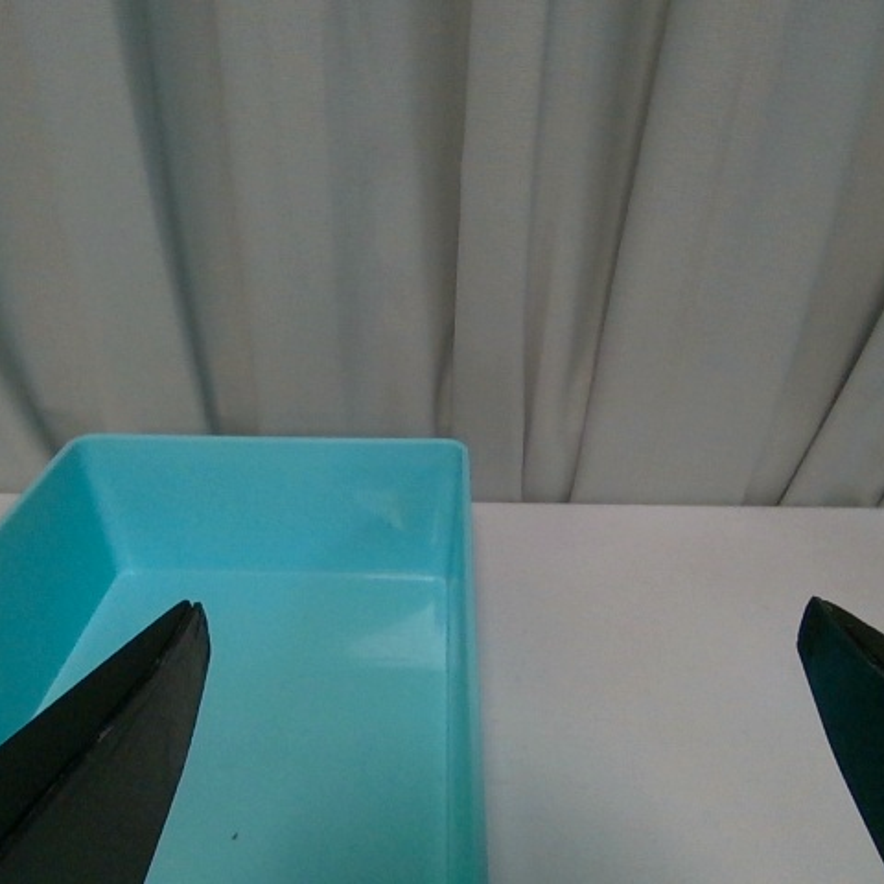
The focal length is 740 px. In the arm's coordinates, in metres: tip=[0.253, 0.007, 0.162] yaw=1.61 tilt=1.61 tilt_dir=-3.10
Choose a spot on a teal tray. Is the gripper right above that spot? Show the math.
Teal tray: pixel (323, 551)
Going straight down, the gripper lands: below the image
Offset right in the image ≈ -0.071 m
Offset up in the image ≈ 0.313 m
Image right, in the arm's axes = (cos(yaw), sin(yaw)) = (cos(1.61), sin(1.61)) = (-0.039, 0.999)
Image up, in the arm's axes = (-sin(yaw), cos(yaw)) = (-0.999, -0.039)
Move = offset right × image right + offset up × image up = -0.071 × (-0.039, 0.999) + 0.313 × (-0.999, -0.039) = (-0.310, -0.083) m
New position = tip + move = (0.253, 0.007) + (-0.310, -0.083) = (-0.057, -0.076) m
Distance to move = √((-0.310)² + (-0.083)²) = 0.321 m
Lined up (within 0.02 m)? 0.321 ≥ 0.02, so no
